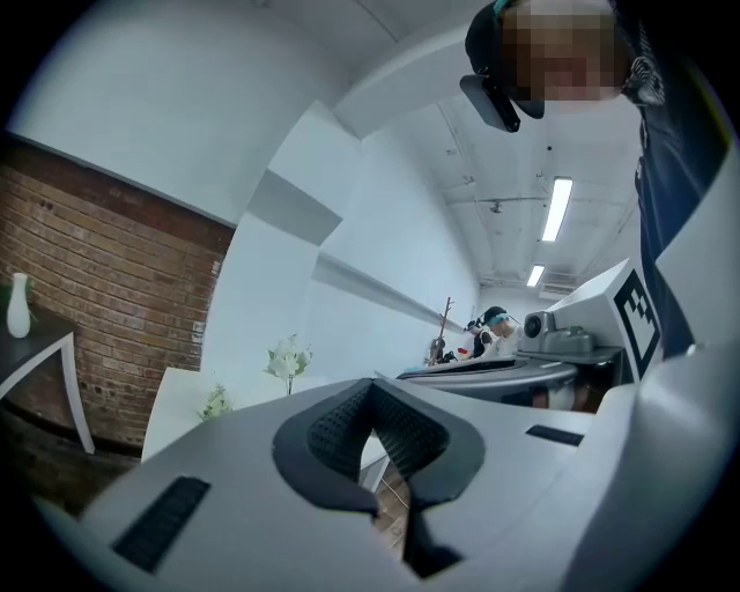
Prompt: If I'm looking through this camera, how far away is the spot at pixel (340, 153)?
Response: The spot at pixel (340, 153) appears at a camera distance of 72 cm.

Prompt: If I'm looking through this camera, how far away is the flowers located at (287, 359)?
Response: The flowers located at (287, 359) appears at a camera distance of 41 cm.

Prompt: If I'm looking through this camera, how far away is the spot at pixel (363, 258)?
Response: The spot at pixel (363, 258) appears at a camera distance of 119 cm.

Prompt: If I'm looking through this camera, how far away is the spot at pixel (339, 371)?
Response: The spot at pixel (339, 371) appears at a camera distance of 132 cm.

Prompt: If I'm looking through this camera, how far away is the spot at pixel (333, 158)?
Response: The spot at pixel (333, 158) appears at a camera distance of 70 cm.

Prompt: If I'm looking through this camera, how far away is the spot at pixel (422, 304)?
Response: The spot at pixel (422, 304) appears at a camera distance of 196 cm.

